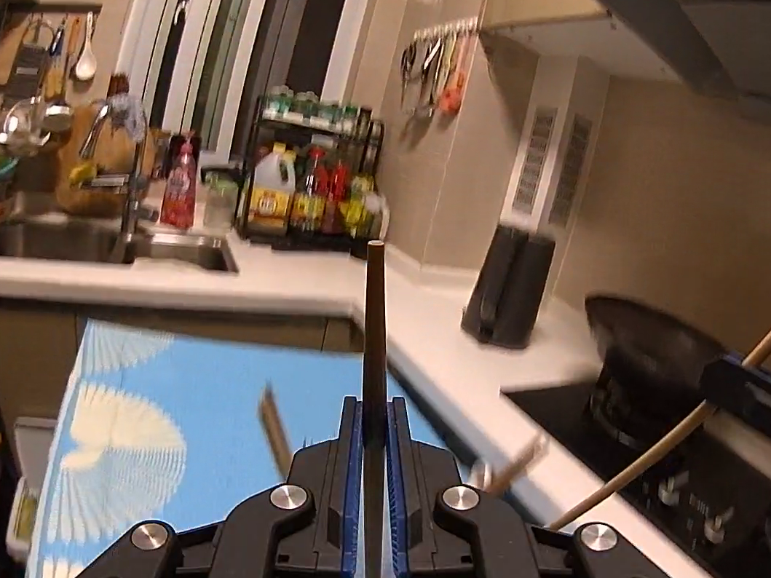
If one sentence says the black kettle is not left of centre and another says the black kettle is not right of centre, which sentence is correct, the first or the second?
The first.
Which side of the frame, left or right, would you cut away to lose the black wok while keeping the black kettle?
Right.
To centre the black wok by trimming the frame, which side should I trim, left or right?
Left.
